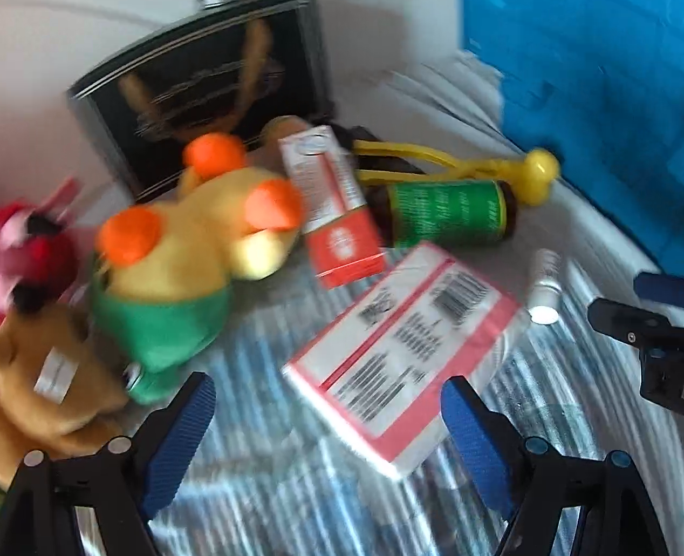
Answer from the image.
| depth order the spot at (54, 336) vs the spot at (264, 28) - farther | the spot at (264, 28) |
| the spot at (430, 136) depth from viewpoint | 33.7 centimeters |
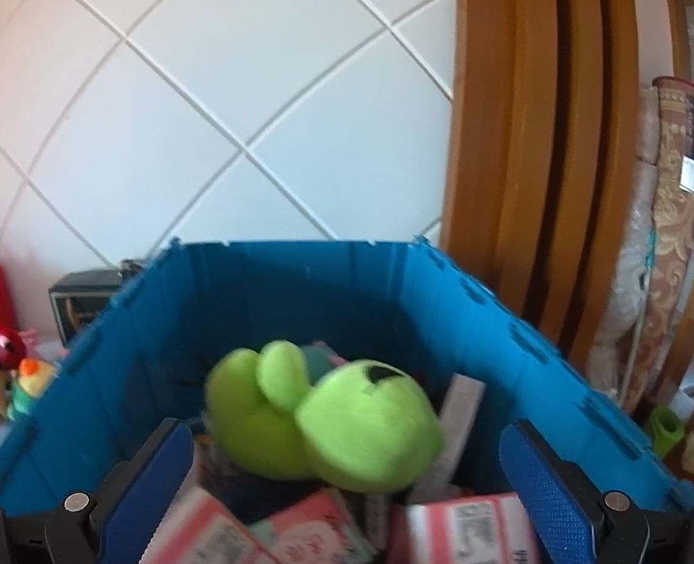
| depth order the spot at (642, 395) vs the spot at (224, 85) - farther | the spot at (642, 395) |
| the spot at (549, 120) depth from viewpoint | 62.2 centimeters |
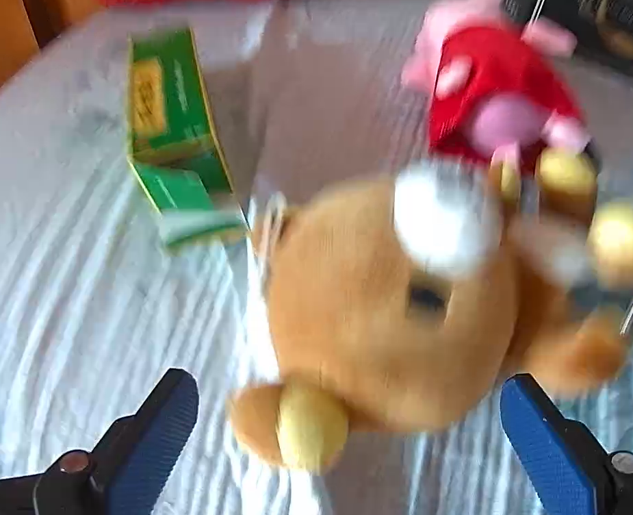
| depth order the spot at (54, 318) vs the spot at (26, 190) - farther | the spot at (26, 190) |
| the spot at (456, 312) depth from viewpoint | 14.1 centimeters |
